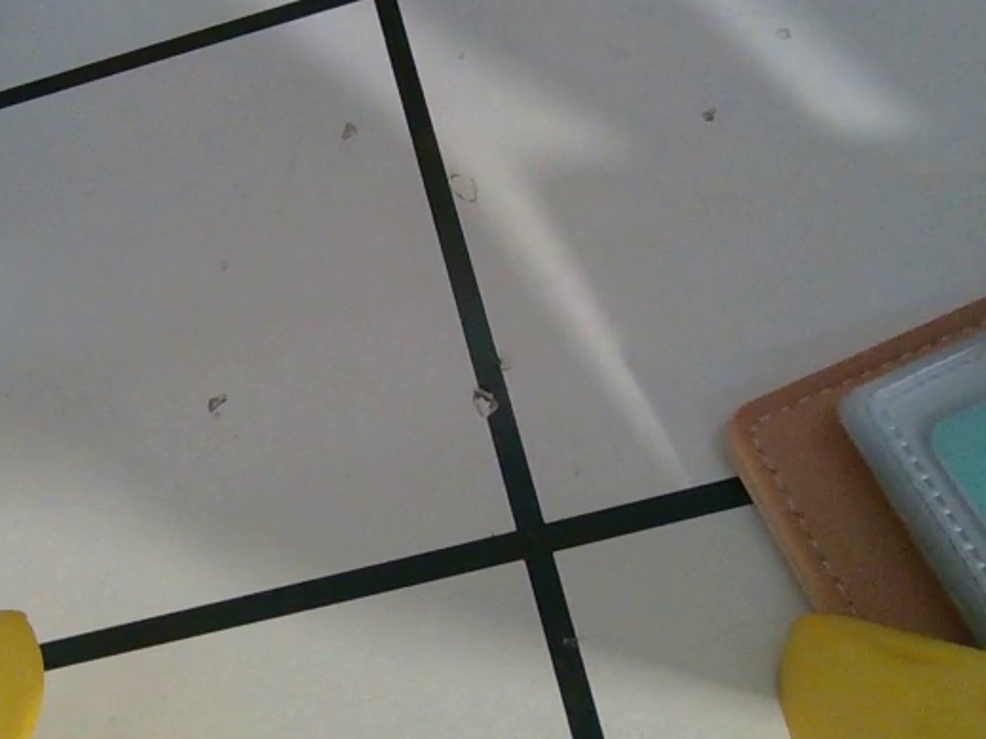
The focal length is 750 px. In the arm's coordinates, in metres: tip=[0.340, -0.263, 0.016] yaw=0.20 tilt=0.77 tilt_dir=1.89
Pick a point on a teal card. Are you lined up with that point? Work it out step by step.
Teal card: pixel (973, 435)
Going straight down, the gripper lands at: (415, 648)
Gap right in the image ≈ 0.069 m
Gap up in the image ≈ 0.025 m
Image right, in the arm's axes = (cos(yaw), sin(yaw)) = (cos(0.20), sin(0.20)) = (0.980, 0.199)
Image up, in the arm's axes = (-sin(yaw), cos(yaw)) = (-0.199, 0.980)
Move = gap right × image right + gap up × image up = 0.069 × (0.980, 0.199) + 0.025 × (-0.199, 0.980) = (0.063, 0.038) m
Goal = tip + move = (0.340, -0.263) + (0.063, 0.038) = (0.403, -0.225) m
Length of the move = √(0.063² + 0.038²) = 0.074 m
Lined up (within 0.02 m)? 0.074 ≥ 0.02, so no
